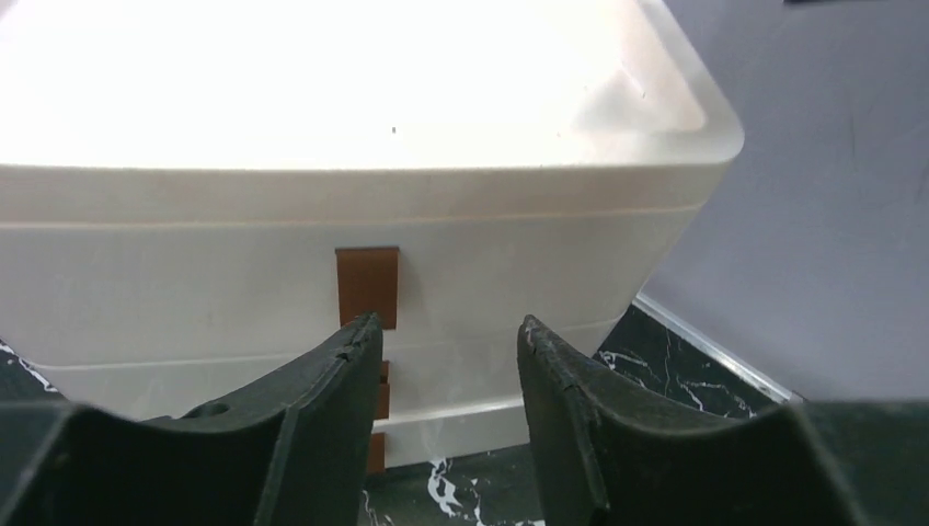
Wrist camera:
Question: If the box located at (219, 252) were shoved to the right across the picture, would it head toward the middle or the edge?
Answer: The middle

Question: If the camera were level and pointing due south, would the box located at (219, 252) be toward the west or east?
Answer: East

